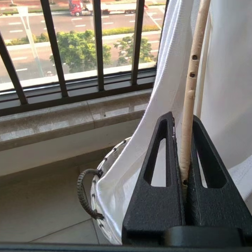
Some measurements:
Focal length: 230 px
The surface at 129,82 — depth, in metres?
0.913
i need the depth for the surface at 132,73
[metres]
0.876
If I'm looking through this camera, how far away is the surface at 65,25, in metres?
0.722
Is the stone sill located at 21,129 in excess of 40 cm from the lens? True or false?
true
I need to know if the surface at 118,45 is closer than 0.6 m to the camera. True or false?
false
